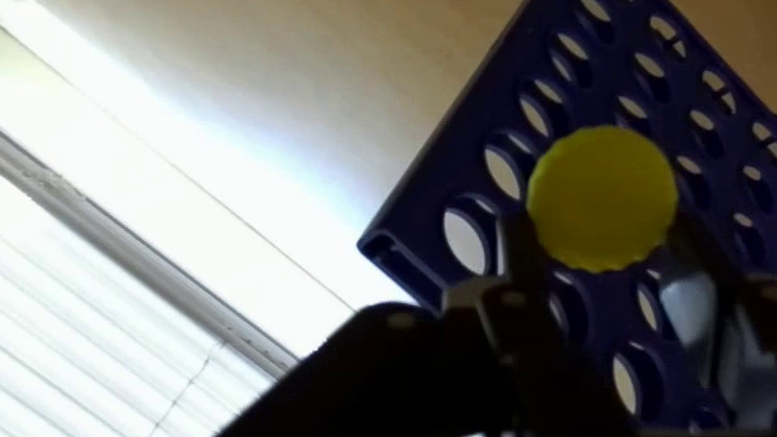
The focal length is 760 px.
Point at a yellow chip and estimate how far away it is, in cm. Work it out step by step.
Position in the image: (603, 195)
Opposite edges: (534, 223), (671, 173)
Size in pixels = √((671 − 534)² + (223 − 173)²) = 146 px
Actual size ≈ 3.0 cm
Depth = focal length × actual size / size in pixels = 760 × 3.0 / 146 = 15.6 cm
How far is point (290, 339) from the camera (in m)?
0.696
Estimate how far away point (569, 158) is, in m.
0.160
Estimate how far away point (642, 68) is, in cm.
30.7
